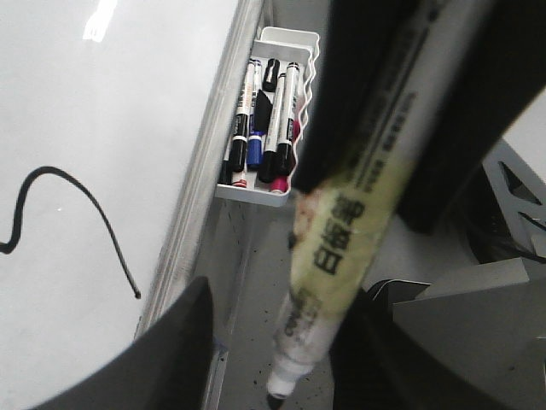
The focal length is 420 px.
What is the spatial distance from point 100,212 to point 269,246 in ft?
3.059

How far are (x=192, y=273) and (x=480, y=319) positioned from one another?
49.4 cm

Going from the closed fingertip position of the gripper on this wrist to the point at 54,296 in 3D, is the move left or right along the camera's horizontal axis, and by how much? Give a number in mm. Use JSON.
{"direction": "left", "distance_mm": 89}

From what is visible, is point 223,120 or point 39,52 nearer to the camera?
point 39,52

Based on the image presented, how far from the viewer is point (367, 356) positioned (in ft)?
0.270

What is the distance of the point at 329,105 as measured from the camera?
0.078 m

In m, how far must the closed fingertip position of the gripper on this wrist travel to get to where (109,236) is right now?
0.110

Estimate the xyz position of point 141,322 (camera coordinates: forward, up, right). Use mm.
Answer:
(197, -62, -62)

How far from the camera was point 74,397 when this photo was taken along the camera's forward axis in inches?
2.38

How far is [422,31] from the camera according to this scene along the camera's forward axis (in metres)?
0.069

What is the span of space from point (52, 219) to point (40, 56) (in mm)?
74

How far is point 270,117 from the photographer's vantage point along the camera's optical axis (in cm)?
45.4

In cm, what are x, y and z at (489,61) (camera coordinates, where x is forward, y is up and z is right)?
(6.8, 2.0, 3.5)

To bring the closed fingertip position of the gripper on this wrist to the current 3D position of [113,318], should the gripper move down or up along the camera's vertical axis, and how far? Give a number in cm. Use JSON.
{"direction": "down", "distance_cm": 2.5}

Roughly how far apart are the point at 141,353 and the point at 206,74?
0.700 ft

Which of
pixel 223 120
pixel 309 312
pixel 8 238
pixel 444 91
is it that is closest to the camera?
pixel 444 91

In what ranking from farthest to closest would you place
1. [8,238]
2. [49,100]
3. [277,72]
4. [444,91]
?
[277,72] → [49,100] → [8,238] → [444,91]

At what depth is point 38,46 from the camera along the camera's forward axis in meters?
0.191

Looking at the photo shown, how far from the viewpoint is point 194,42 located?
0.260 m

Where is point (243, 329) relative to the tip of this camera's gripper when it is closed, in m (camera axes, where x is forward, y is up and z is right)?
(0.902, -0.308, -0.072)

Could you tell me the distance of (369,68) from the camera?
0.074 meters

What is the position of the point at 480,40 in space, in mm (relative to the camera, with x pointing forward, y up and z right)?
(68, 24, 33)

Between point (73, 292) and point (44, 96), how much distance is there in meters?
0.086

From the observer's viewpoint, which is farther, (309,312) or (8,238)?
(8,238)

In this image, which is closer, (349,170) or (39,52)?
(349,170)

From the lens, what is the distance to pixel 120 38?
0.221m

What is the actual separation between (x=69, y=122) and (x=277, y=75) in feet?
1.079
